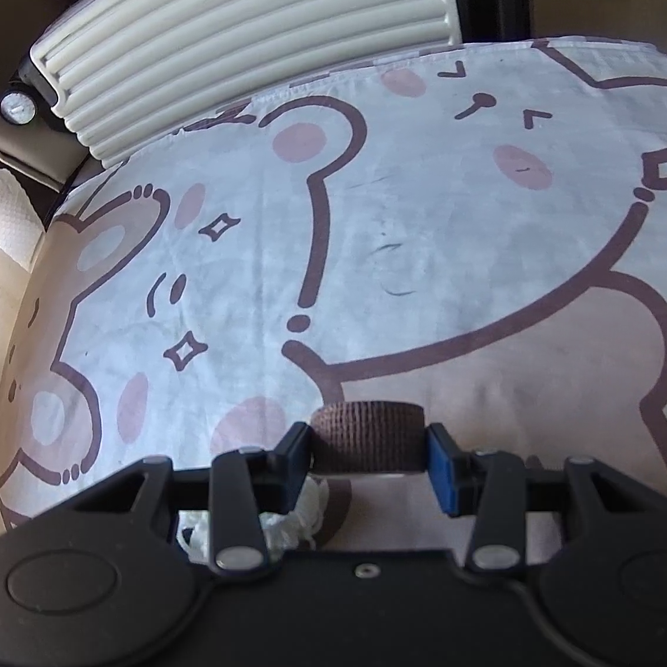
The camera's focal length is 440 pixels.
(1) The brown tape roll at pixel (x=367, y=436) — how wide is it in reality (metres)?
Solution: around 0.022 metres
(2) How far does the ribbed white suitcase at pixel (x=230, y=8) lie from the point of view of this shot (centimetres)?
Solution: around 29.1 centimetres
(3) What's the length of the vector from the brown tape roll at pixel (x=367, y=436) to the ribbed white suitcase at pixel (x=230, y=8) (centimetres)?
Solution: around 36.7 centimetres
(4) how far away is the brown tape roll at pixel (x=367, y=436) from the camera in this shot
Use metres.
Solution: around 0.130 metres
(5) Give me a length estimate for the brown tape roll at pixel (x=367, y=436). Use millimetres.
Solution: around 36 millimetres
